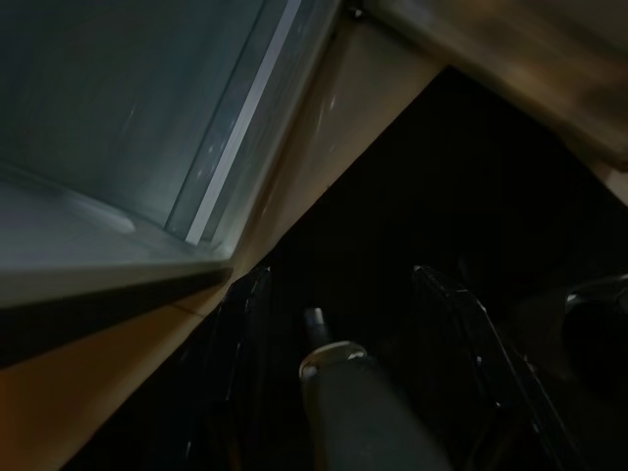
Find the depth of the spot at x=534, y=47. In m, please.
0.50 meters
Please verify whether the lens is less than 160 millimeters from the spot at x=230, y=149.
no
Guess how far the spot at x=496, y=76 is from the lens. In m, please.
0.58 meters
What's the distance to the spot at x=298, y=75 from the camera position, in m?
0.55 meters
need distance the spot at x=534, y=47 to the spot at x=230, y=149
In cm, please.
43 centimeters
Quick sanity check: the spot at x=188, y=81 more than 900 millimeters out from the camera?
no
